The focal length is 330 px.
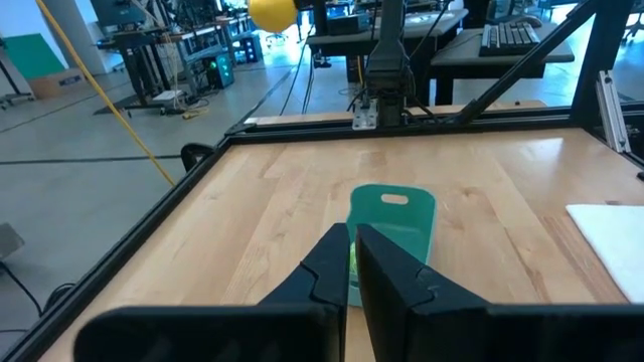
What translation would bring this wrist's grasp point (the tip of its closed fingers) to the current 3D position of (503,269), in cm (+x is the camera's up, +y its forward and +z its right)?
(-7.3, 24.0, 18.3)

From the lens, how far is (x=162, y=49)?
161.47 inches

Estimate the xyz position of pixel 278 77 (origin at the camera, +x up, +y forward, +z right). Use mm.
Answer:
(1575, 4813, -685)

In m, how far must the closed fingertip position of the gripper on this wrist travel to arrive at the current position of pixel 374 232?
0.01

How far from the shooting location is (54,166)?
2.94 metres

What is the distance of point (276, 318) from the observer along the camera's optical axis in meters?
0.04

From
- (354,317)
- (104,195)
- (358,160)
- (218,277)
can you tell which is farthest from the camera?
(104,195)

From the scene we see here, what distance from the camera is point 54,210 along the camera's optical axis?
2245mm

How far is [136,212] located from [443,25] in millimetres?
2037

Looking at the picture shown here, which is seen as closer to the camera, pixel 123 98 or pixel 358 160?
pixel 358 160

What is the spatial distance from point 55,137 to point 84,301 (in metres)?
4.39

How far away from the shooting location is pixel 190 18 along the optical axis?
14.185 feet

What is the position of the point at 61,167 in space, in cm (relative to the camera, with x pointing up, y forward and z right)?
(15.3, 289.9, -236.3)

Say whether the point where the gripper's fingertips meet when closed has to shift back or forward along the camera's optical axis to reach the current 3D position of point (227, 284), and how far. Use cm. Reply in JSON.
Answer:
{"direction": "forward", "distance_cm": 26.8}

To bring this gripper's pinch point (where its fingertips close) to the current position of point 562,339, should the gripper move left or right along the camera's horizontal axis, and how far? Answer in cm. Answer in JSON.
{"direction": "right", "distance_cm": 1.7}

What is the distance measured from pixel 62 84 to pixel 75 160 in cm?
330.0

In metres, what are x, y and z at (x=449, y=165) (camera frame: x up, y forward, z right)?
(0.032, 0.555, 0.213)

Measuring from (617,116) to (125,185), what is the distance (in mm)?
2781

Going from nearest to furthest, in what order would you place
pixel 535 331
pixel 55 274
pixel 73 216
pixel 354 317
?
pixel 535 331
pixel 354 317
pixel 55 274
pixel 73 216

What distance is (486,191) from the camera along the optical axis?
1.561ft

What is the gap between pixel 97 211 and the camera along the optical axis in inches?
85.29

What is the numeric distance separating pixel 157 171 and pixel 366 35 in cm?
219.3

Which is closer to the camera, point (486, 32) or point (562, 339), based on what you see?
point (562, 339)

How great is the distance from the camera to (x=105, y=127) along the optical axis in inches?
150.09

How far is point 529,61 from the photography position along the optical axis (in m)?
0.59

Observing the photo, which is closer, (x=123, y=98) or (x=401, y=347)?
(x=401, y=347)

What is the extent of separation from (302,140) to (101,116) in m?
4.60
